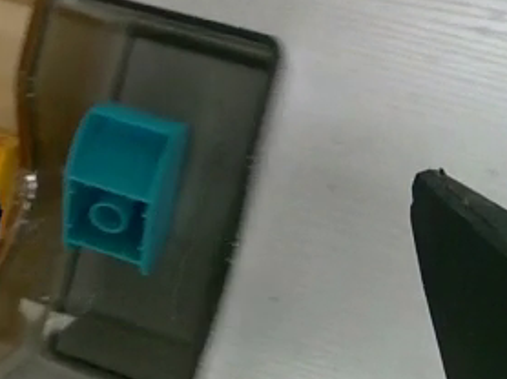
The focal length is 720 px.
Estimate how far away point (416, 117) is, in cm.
27.6
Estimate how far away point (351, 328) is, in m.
0.281
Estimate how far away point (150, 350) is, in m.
0.297
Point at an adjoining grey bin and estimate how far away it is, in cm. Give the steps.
Pixel: (88, 343)
Edges: (19, 229), (225, 277)
Size in the image = sqrt((225 - 19)^2 + (277 - 229)^2) = 212 px
True size ≈ 8.3 cm
Depth = focal length * true size / size in the image = 720 * 8.3 / 212 = 28.2 cm
